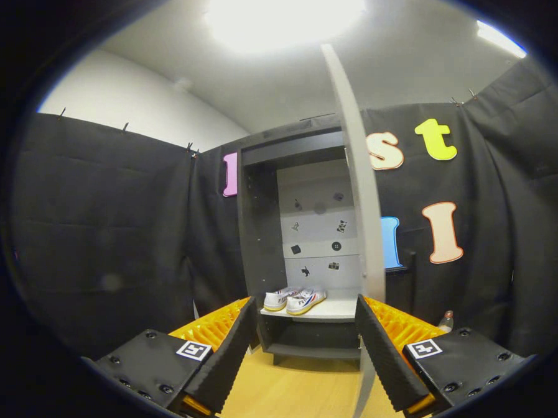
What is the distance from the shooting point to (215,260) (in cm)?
112.1

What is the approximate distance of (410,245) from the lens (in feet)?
2.412

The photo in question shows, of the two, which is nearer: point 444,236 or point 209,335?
point 209,335

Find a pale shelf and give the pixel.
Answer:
(336, 308)

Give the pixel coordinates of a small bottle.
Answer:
(446, 321)

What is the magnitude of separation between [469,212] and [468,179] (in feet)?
0.631

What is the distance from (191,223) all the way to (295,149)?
0.876m

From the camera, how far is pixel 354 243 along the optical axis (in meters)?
0.745

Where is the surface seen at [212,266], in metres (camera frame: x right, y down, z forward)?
(-0.404, 0.377, 1.121)

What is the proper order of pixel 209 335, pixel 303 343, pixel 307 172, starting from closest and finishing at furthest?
pixel 209 335 < pixel 303 343 < pixel 307 172

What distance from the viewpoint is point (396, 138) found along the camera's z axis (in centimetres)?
84.2

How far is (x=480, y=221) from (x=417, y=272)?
42.7 centimetres

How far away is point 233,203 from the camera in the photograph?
113.8 cm

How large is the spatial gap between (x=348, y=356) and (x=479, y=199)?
96.2cm

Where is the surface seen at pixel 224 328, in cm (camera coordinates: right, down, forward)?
(-3.4, 7.7, 9.5)

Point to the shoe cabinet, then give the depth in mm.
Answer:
(262, 236), 730 mm

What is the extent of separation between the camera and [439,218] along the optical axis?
0.696 meters

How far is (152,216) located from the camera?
108.1 cm

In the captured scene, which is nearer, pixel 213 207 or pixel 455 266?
pixel 455 266

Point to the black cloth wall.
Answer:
(105, 236)

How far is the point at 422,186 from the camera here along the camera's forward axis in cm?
75.7
